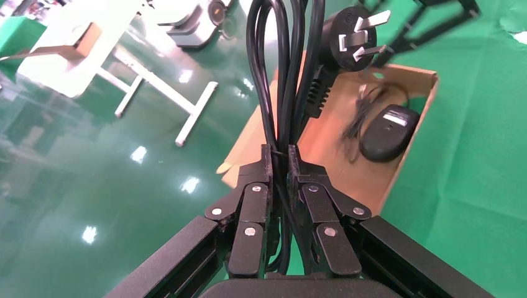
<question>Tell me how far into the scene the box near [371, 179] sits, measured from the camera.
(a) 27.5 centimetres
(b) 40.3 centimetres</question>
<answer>b</answer>
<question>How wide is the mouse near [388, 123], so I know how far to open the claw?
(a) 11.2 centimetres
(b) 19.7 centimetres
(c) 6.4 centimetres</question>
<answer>c</answer>
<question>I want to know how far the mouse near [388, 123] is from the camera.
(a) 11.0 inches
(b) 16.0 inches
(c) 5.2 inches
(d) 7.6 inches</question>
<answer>b</answer>
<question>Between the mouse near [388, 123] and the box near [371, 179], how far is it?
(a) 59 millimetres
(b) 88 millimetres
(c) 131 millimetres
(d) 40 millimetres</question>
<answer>b</answer>
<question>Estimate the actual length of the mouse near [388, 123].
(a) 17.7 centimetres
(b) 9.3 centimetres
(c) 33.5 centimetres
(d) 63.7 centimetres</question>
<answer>b</answer>
